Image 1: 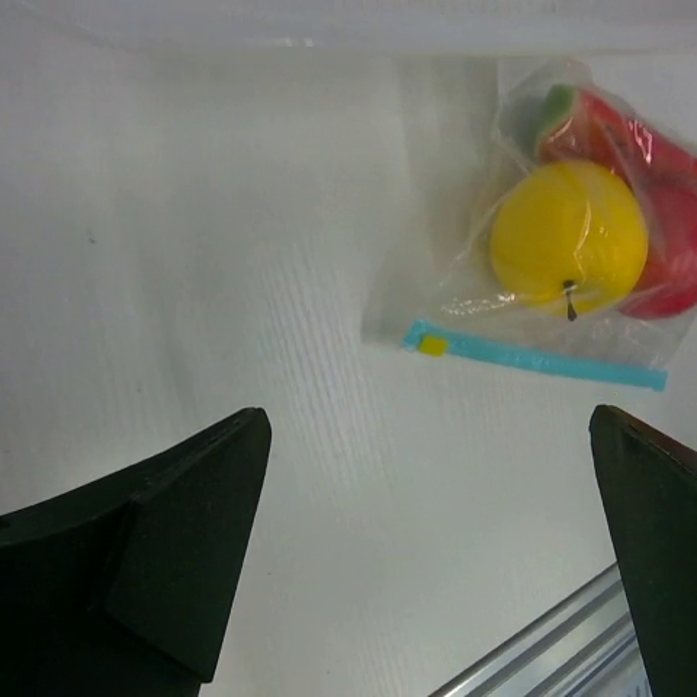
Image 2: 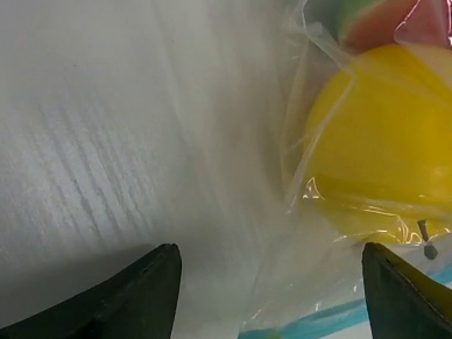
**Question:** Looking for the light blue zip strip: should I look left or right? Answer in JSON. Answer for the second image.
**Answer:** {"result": "right"}

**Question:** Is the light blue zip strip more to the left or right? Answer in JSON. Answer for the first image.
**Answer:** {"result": "right"}

